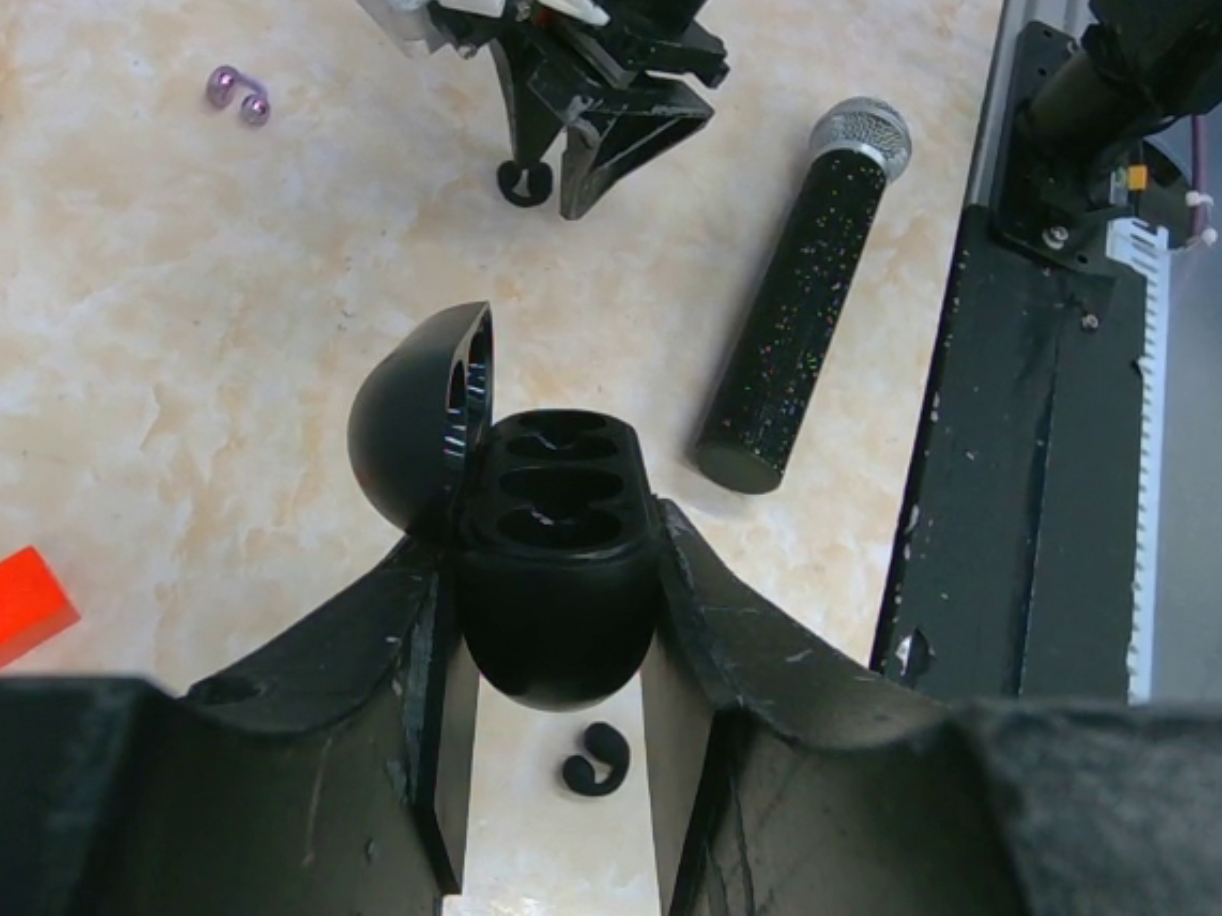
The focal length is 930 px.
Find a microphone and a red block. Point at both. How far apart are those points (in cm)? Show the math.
Microphone: at (752, 418), depth ≈ 38.9 cm
Red block: at (3, 611), depth ≈ 29.5 cm
Offset in the image plane ≈ 26.7 cm
Depth offset = 38.9 - 29.5 = 9.4 cm
Straight-line distance = sqrt(offset in the image plane^2 + depth offset^2) = sqrt(26.7^2 + 9.4^2) = 28.3 cm
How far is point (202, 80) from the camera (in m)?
0.432
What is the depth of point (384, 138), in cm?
44.4
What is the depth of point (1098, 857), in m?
0.031
